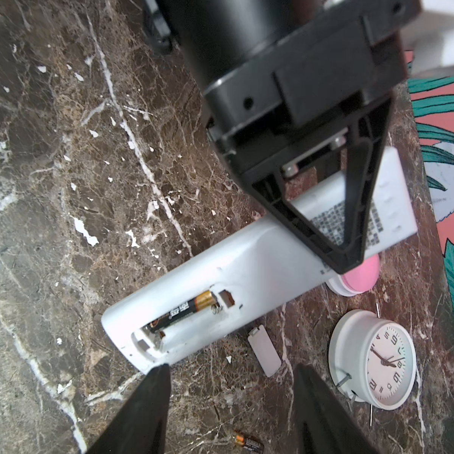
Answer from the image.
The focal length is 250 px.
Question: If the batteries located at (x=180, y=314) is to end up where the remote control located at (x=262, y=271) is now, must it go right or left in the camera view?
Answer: right

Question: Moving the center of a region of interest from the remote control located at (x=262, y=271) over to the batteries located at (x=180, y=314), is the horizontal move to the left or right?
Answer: left

